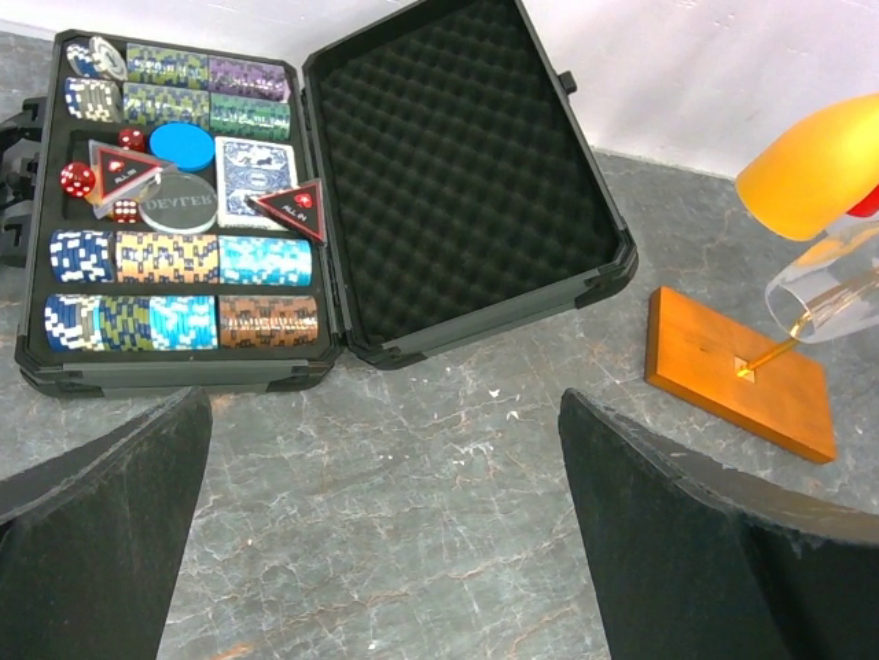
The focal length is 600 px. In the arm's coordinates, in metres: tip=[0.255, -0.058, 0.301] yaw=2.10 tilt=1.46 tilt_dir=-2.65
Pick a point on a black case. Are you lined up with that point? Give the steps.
Black case: at (481, 244)
Going straight down, the gripper lands at: (257, 593)
Gap right in the image ≈ 0.127 m
Gap up in the image ≈ 0.233 m
Image right, in the arm's axes = (cos(yaw), sin(yaw)) = (cos(2.10), sin(2.10)) = (-0.505, 0.863)
Image up, in the arm's axes = (-sin(yaw), cos(yaw)) = (-0.863, -0.505)
Move = gap right * image right + gap up * image up = 0.127 * (-0.505, 0.863) + 0.233 * (-0.863, -0.505) = (-0.265, -0.008) m
Goal = tip + move = (0.255, -0.058) + (-0.265, -0.008) = (-0.010, -0.066) m
Length of the move = sqrt((-0.265)^2 + (-0.008)^2) = 0.265 m
Lined up (within 0.02 m)? 0.265 >= 0.02, so no
